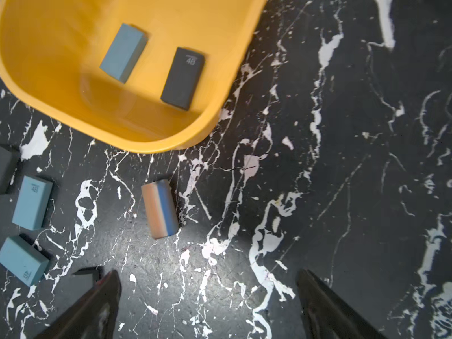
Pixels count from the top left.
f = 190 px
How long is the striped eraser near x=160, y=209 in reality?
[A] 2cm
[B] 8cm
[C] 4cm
[C]
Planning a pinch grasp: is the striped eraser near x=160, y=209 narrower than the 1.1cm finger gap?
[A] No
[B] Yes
[A]
